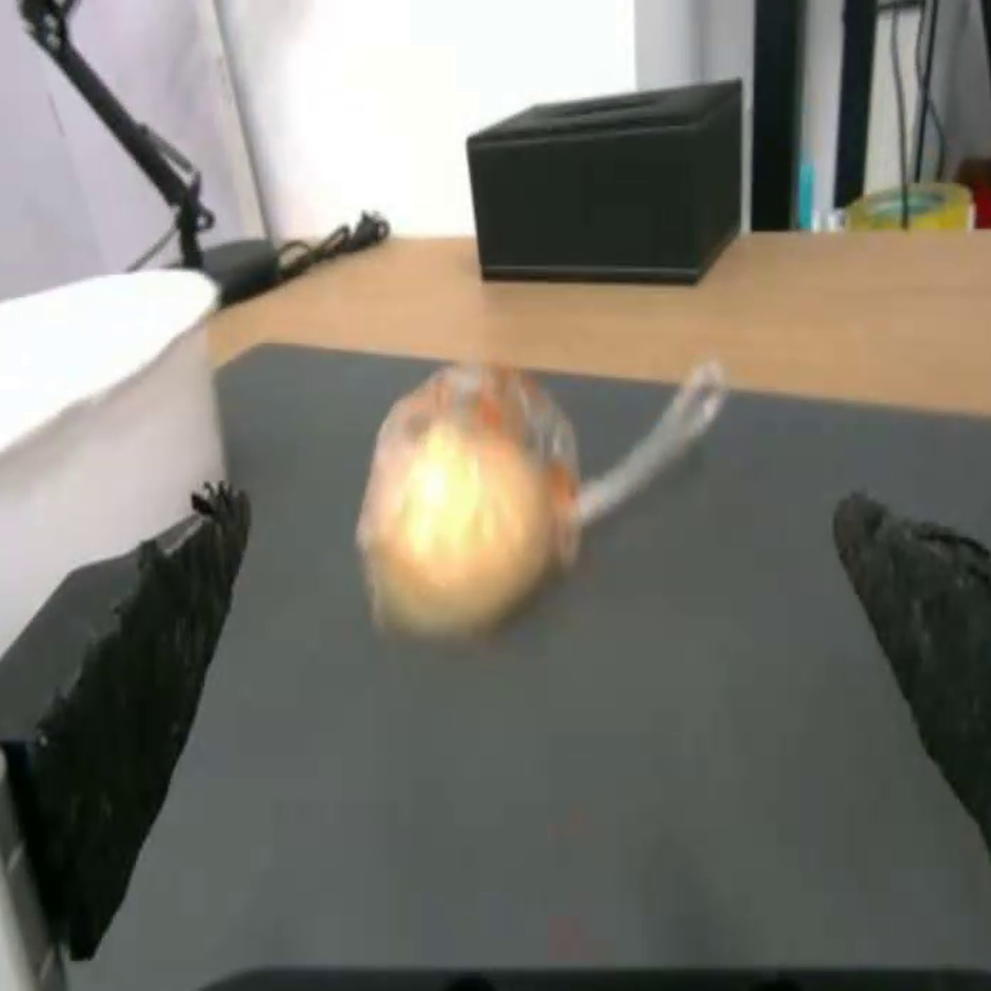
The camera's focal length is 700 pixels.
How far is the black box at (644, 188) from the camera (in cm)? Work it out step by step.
True size ≈ 22.1 cm
Edges: (475, 208), (739, 178)
Size in pixels = √((739 - 475)² + (208 - 178)²) = 266 px
Depth = focal length · true size / size in pixels = 700 · 22.1 / 266 = 58.2 cm
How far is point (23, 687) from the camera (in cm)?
7.7
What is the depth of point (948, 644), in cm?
9.3
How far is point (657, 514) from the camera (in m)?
0.32
